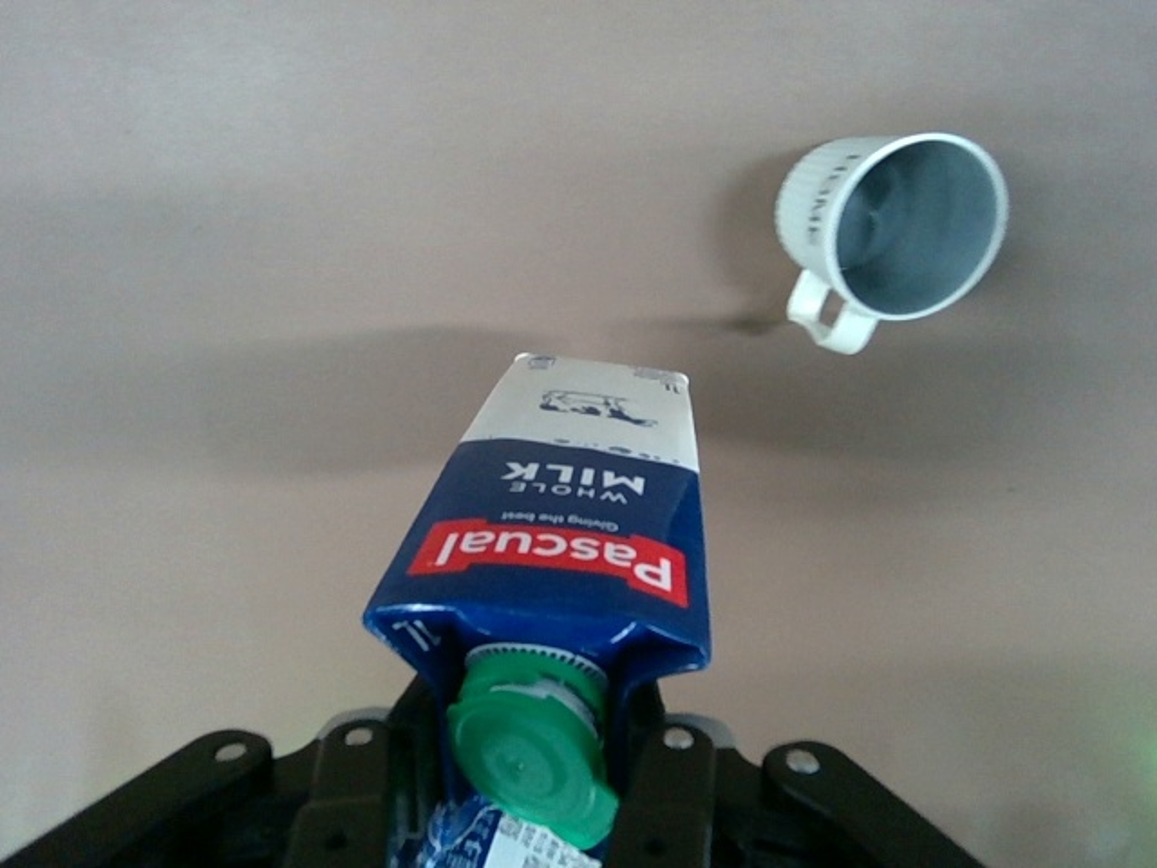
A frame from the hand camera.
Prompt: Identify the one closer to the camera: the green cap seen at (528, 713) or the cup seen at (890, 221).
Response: Should be the green cap.

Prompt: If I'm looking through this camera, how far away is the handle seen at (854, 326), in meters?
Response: 0.359 meters, roughly.

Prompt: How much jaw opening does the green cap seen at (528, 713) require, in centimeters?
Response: Maybe 2.7 centimeters.

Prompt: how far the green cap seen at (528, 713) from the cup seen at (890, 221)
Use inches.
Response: Just about 14.4 inches.

